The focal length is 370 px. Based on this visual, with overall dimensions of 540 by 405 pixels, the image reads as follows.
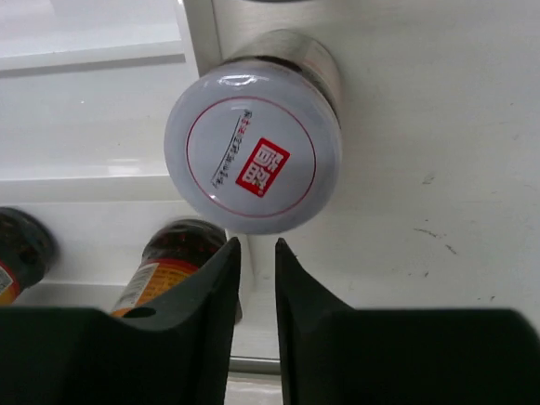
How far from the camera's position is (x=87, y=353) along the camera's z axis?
0.043m

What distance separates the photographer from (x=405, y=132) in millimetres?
202

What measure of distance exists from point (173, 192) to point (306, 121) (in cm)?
15.1

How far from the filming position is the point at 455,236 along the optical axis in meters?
0.232

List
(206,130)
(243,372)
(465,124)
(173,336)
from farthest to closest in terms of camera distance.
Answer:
(243,372) > (465,124) > (206,130) > (173,336)

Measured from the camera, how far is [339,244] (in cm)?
25.0

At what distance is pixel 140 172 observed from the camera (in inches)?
9.35

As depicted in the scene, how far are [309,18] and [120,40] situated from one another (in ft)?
0.332

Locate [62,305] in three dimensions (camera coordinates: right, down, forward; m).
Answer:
(-0.188, 0.093, 0.328)

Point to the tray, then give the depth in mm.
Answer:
[76,97], 217 mm

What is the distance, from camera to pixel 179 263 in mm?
217

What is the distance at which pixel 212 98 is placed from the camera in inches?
4.54

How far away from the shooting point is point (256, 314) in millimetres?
301

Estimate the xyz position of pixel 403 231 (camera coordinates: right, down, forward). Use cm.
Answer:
(8.7, 1.9, 23.6)

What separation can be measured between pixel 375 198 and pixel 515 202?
8.1 cm

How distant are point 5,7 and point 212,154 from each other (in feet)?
0.544

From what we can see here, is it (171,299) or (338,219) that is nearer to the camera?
(171,299)

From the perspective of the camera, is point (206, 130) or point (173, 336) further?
point (206, 130)
